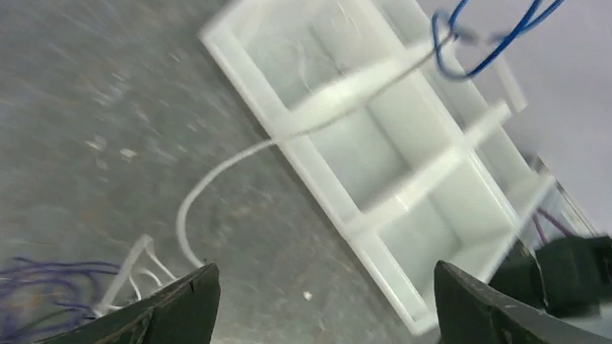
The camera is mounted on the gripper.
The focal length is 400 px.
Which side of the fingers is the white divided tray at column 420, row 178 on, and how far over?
right: 3.7 inches
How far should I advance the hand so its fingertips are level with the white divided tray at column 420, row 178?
approx. 8.3 inches
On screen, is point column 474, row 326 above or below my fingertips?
below
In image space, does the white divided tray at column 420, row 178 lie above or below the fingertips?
above
